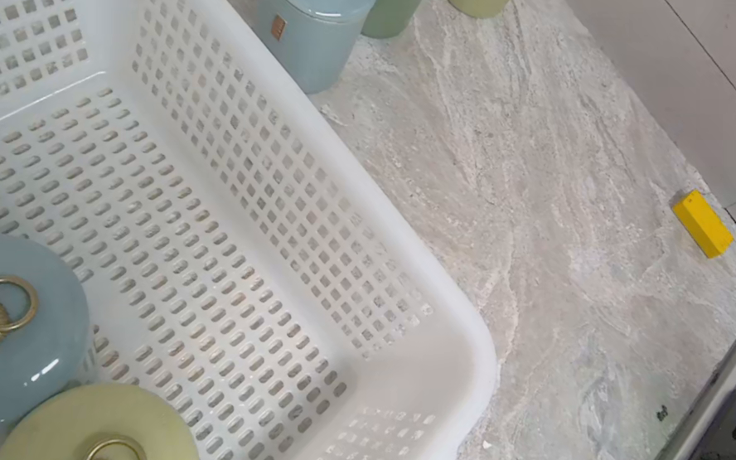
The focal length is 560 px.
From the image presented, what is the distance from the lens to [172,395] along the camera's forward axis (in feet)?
1.091

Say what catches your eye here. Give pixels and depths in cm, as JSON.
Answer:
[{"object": "white lattice basket", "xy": [211, 16], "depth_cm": 32.8}, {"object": "yellow block", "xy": [703, 224], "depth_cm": 52.6}]

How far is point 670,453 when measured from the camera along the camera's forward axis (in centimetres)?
43.6

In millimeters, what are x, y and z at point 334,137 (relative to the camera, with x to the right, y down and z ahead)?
(-19, -50, 320)

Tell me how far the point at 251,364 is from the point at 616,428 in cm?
28.7

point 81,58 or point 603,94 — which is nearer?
point 81,58

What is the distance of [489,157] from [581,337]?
161 mm

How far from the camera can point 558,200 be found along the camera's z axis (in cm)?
49.3

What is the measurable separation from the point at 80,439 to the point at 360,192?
0.171m

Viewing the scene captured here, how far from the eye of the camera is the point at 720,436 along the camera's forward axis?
443 mm

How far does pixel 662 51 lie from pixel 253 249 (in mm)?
495

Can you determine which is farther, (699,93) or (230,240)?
(699,93)

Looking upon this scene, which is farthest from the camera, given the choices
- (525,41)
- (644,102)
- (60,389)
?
(644,102)

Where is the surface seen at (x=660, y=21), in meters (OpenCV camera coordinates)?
(0.315, -0.210, 0.584)

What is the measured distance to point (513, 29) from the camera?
547 mm

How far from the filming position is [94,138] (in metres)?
0.365

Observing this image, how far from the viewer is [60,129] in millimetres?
359

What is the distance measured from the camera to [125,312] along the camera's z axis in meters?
0.335
